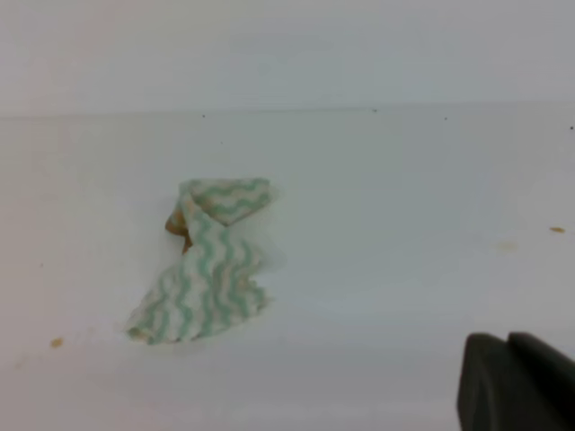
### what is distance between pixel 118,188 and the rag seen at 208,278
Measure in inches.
about 7.9 in

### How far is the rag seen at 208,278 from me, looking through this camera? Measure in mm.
about 365 mm

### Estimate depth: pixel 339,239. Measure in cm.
about 45.2 cm

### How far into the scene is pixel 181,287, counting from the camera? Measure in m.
about 0.358 m

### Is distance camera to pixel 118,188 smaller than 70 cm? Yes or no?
yes

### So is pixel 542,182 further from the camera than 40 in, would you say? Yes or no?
no

